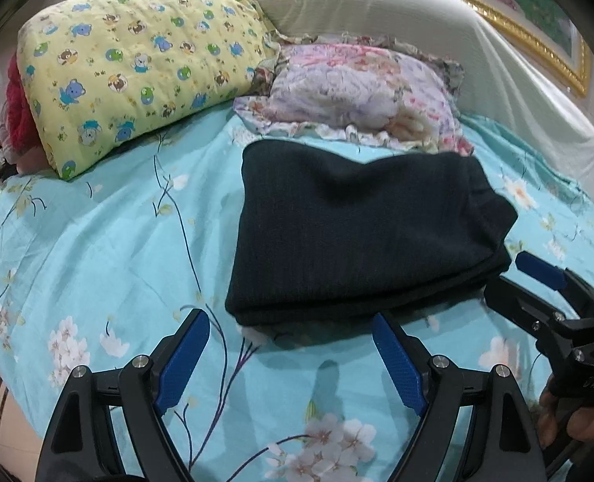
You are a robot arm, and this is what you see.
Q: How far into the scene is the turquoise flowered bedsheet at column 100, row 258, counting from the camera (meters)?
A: 0.167 meters
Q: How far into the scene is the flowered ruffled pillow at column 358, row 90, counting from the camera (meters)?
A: 0.350 meters
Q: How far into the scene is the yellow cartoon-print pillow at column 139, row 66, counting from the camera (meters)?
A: 0.212 meters
